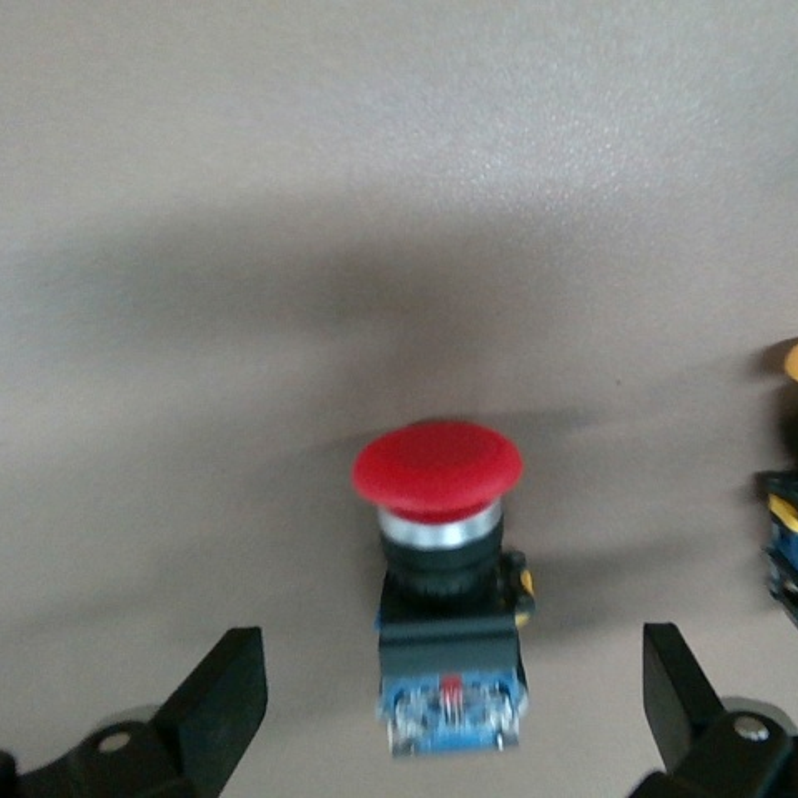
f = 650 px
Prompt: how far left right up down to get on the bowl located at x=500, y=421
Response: no bowl in view

Prompt: Where in the image do you see a red-capped button, and how far from the camera (in mm)?
Response: x=439, y=582, 148 mm

